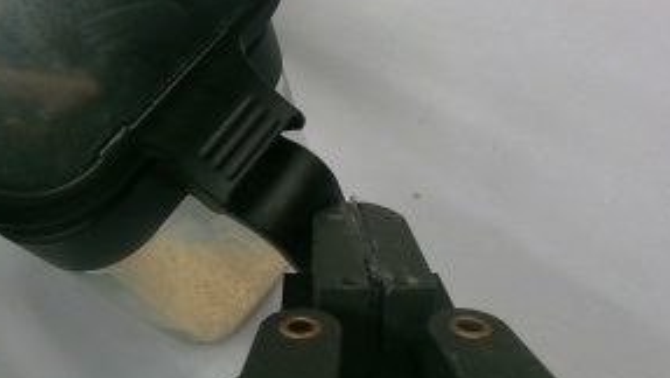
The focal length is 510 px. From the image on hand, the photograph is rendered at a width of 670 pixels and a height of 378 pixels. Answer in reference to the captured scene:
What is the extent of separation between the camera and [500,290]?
15.1 centimetres

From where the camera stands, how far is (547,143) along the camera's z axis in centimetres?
17.5

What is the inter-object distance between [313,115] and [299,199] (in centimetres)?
11.3

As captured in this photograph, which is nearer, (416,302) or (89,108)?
(416,302)

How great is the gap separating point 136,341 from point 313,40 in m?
0.141

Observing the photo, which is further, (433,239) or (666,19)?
(666,19)

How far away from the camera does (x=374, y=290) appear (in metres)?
0.077

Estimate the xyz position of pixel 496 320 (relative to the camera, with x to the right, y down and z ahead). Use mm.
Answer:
(23, 19, 73)

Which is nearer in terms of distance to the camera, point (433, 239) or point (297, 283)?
point (297, 283)

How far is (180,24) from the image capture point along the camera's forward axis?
10.4cm

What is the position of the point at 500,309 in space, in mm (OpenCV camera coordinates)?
(48, 35, 148)

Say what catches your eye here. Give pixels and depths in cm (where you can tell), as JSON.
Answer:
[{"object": "clear jar", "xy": [201, 281]}, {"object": "black hinged lid", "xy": [40, 71], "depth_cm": 9.8}]

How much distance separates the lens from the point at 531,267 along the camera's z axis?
0.503 feet

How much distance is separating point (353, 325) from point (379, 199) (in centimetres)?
10.0

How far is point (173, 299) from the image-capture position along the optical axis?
0.528 ft

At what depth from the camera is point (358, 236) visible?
0.091 m

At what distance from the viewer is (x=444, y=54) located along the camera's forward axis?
205 millimetres
